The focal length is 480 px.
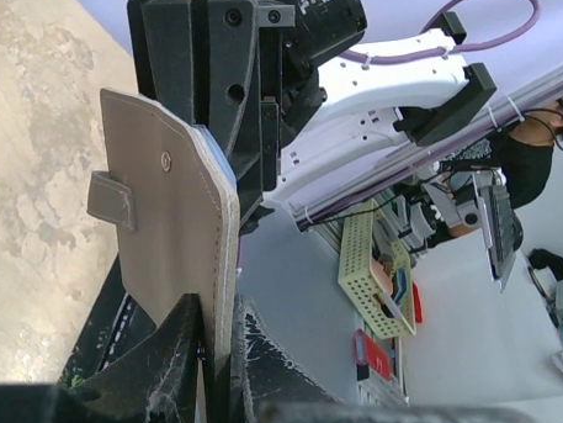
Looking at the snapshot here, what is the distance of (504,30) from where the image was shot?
30.69 inches

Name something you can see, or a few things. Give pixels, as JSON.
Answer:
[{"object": "card holder", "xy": [175, 212]}]

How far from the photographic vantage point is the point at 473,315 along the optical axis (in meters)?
3.176

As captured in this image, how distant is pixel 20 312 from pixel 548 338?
9.772ft

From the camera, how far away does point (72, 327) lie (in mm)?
487

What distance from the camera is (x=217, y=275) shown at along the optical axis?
0.115 meters

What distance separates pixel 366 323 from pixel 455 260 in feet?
9.056

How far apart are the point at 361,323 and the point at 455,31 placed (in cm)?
71.9

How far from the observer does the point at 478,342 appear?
3018 mm

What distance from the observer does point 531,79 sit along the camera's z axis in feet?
2.716

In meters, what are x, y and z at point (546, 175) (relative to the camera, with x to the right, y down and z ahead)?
(0.919, -0.123, 1.731)

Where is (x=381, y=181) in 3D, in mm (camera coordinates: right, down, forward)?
(192, -57, 953)

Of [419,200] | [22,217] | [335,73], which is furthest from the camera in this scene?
[419,200]

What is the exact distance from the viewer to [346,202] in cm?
99.3

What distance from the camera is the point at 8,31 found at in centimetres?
59.8

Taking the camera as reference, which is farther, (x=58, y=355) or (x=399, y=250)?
(x=399, y=250)

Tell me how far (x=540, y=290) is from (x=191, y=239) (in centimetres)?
337.0

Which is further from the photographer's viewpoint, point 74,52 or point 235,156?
point 74,52
